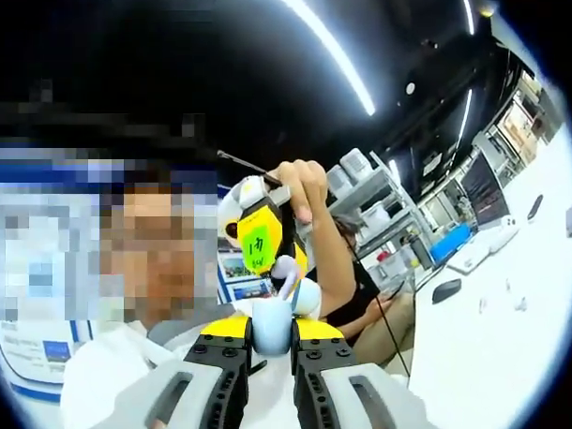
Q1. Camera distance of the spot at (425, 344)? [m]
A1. 0.237 m from the camera.

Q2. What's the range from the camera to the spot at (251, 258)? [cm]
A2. It's about 11.3 cm away.

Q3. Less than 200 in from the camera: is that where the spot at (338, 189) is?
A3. Yes.

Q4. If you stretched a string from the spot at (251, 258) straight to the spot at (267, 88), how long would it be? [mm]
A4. They're about 2289 mm apart.

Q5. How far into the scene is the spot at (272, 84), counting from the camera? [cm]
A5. Around 185.8 cm.

